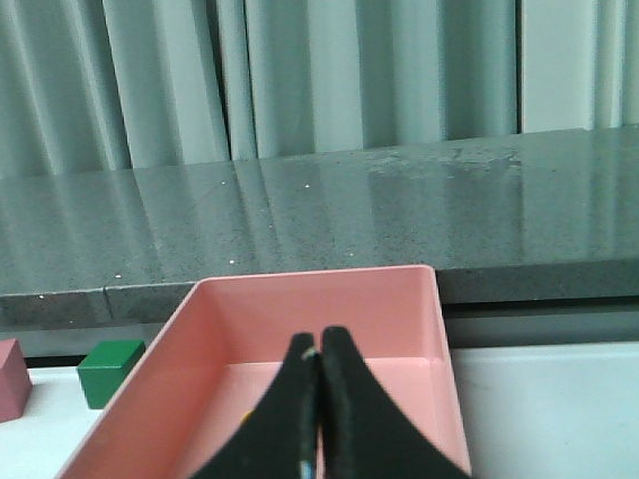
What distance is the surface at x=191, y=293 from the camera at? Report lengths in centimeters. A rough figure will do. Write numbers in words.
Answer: Fifty-five centimetres.
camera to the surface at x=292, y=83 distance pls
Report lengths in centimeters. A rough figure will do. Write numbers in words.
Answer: One hundred seventeen centimetres.
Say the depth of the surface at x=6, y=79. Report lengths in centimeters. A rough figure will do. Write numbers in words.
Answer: One hundred twenty-three centimetres.
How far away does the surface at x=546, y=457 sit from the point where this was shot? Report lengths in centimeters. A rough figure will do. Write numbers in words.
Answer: Forty-four centimetres.
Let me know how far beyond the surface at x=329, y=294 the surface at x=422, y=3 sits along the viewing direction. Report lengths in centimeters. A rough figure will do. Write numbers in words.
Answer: Fifty centimetres.
